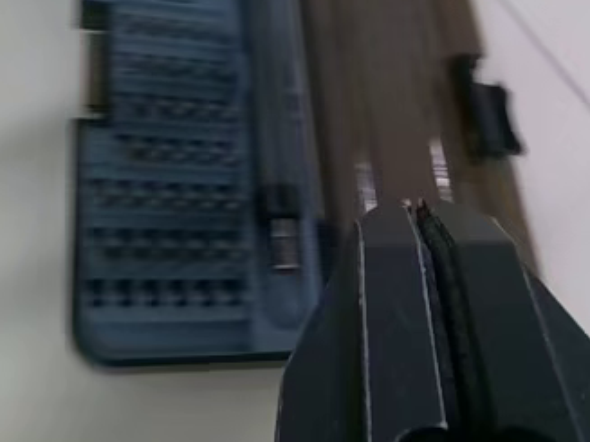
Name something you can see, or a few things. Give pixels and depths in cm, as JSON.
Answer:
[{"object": "bit tray", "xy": [179, 190], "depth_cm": 22.7}]

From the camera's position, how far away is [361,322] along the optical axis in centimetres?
6.6

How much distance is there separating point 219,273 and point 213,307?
0.036 feet

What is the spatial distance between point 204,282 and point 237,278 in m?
0.010

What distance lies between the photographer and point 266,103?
250 mm

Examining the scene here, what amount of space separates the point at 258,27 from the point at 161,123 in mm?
56

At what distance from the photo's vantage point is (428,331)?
0.065m

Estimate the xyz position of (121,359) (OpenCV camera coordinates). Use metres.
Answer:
(-0.049, 0.039, 0.204)

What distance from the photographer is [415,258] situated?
0.074 meters

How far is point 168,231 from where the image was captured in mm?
222

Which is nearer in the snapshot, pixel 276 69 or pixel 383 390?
pixel 383 390

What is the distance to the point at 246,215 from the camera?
0.230m

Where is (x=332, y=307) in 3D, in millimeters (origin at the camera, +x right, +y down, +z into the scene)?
(4, 9, 71)

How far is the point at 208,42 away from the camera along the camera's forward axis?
0.252 metres

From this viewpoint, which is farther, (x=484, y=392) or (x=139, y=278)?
(x=139, y=278)

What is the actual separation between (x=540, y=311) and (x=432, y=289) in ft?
0.034

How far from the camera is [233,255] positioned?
0.225m
